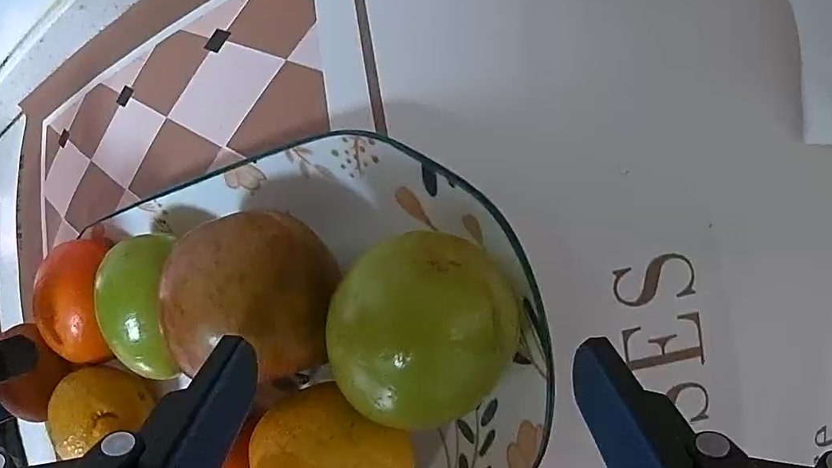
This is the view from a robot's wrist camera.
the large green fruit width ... 5.5 cm
